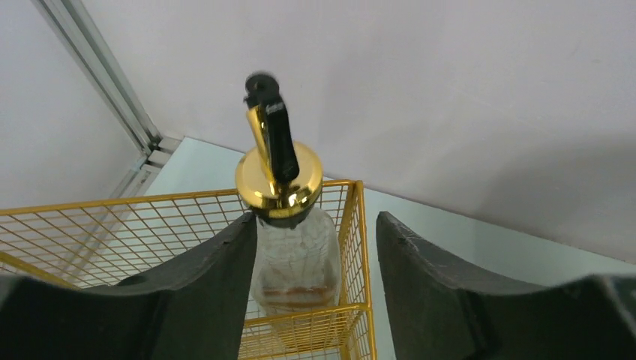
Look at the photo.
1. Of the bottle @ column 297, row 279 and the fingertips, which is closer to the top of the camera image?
The fingertips are nearer the top of the camera image than the bottle @ column 297, row 279.
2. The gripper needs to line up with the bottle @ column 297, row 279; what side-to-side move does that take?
It's 1.2 centimetres to the left.
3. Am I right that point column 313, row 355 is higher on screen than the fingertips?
No.
